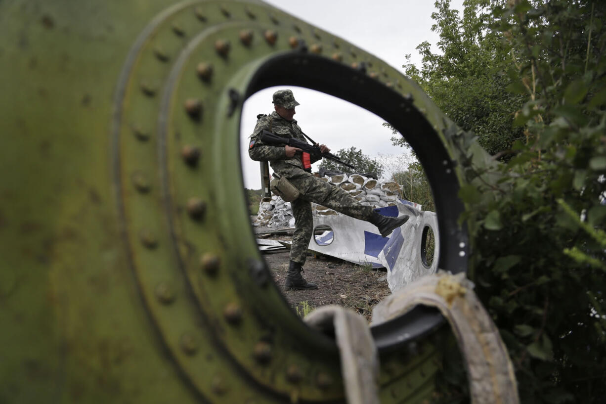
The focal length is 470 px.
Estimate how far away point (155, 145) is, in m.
1.288
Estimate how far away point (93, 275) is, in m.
1.237
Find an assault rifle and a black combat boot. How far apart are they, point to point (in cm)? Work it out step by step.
Assault rifle: pixel (300, 145), depth: about 427.8 cm
Black combat boot: pixel (386, 222), depth: about 392.2 cm
Gap across the image: about 99.7 cm
Depth gap = 427.8 - 392.2 = 35.6 cm
Straight-line distance = sqrt(gap across the image^2 + depth gap^2) = sqrt(99.7^2 + 35.6^2) = 105.9 cm
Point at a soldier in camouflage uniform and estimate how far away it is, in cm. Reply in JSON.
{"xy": [305, 184], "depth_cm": 397.8}
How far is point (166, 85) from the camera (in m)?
1.325
